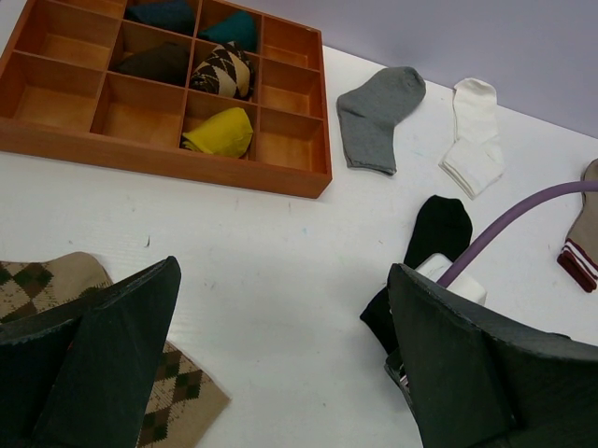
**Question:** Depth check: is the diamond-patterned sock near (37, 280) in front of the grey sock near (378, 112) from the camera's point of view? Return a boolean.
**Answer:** True

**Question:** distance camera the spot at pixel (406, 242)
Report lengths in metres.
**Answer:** 0.486 m.

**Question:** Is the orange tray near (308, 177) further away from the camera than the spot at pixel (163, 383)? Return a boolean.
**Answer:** True

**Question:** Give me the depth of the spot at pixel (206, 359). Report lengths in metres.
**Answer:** 0.347 m.

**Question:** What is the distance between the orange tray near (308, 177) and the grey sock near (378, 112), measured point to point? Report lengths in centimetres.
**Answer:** 22.1 cm.

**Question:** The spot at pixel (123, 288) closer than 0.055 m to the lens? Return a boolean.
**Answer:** False

